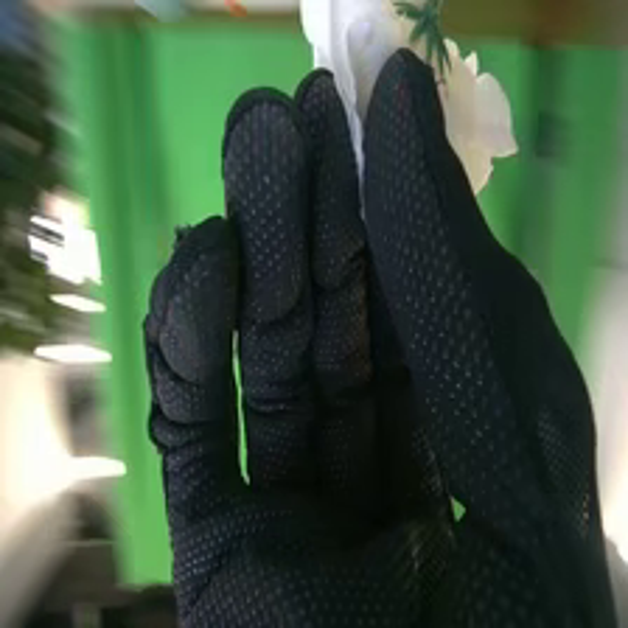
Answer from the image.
How far is point column 57, row 178 located from point column 253, row 57?
1: 104.3 centimeters 2: 189.8 centimeters 3: 57.3 centimeters 4: 345.3 centimeters
2
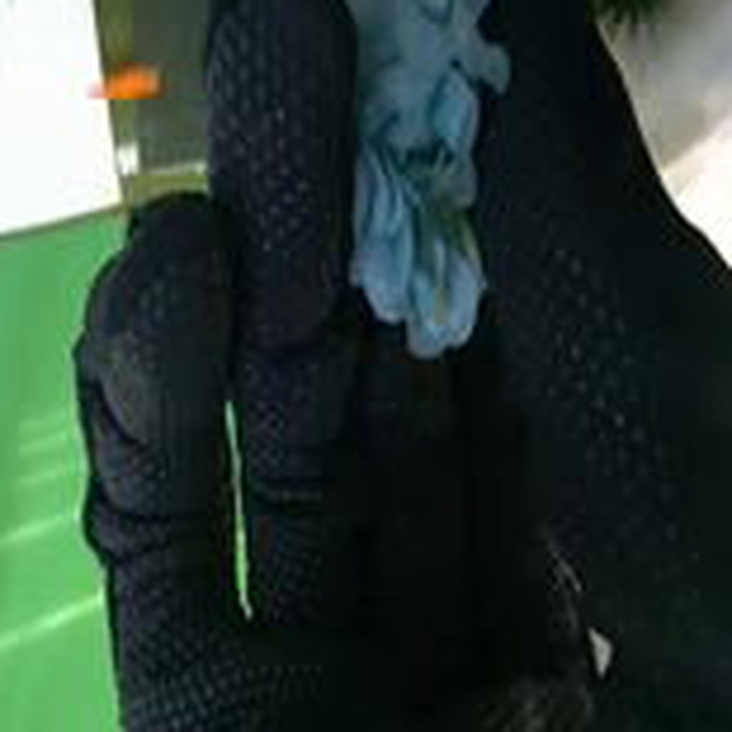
How far is point column 96, row 257 located from point column 25, row 422?
1: 49.9 centimeters 2: 34.6 centimeters 3: 24.0 centimeters 4: 71.9 centimeters
3
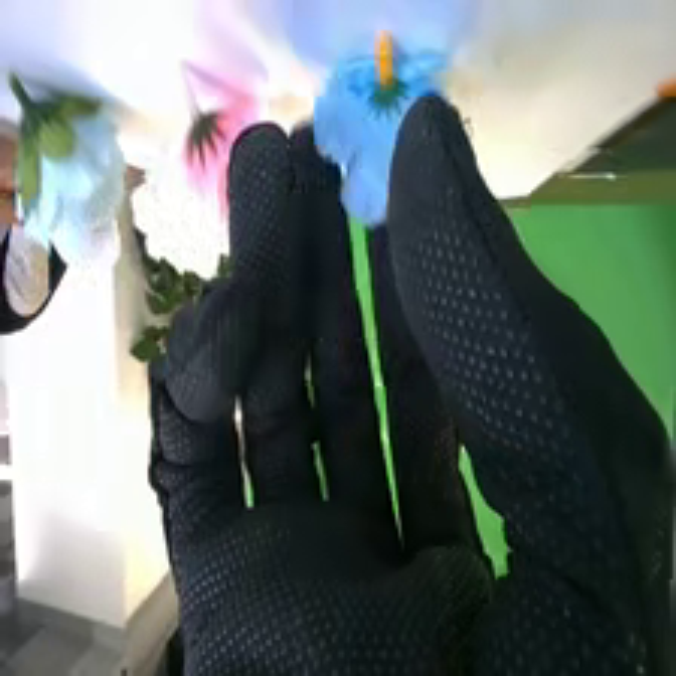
How far is point column 140, row 390 located from point column 92, row 574?
1: 58.2 centimeters 2: 88.8 centimeters
2
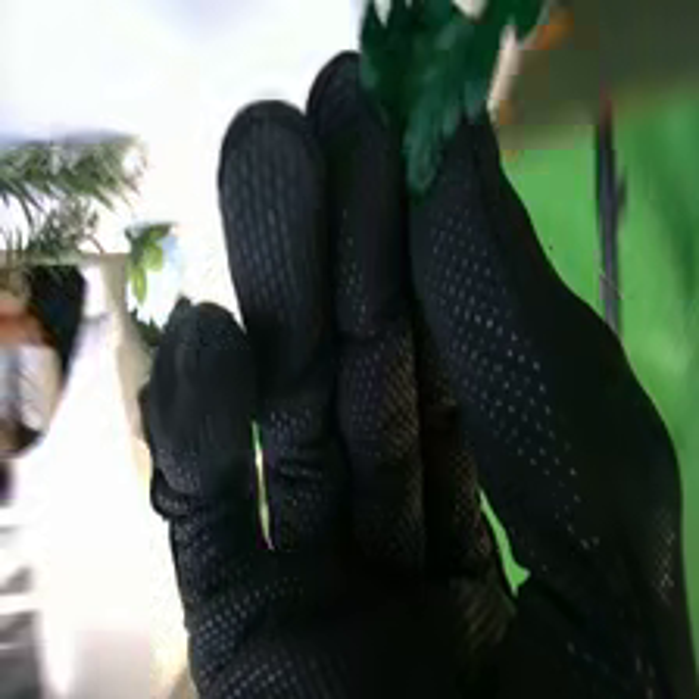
How far is point column 669, row 279 located from point column 628, row 279?
1: 12.2 centimeters 2: 5.7 centimeters
1
